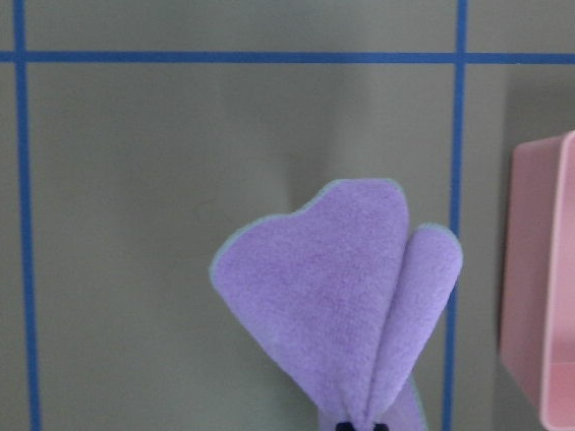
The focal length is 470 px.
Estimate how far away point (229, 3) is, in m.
0.43
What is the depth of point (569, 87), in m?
0.45
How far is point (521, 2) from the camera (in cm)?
44.2
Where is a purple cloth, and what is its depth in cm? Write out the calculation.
Position in the image: (338, 291)
Opposite edges: (283, 369), (459, 245)
Size in pixels = √((459 - 283)² + (369 - 245)²) = 215 px
True size ≈ 9.5 cm
Distance = focal length · true size / size in pixels = 470 · 9.5 / 215 = 20.8 cm
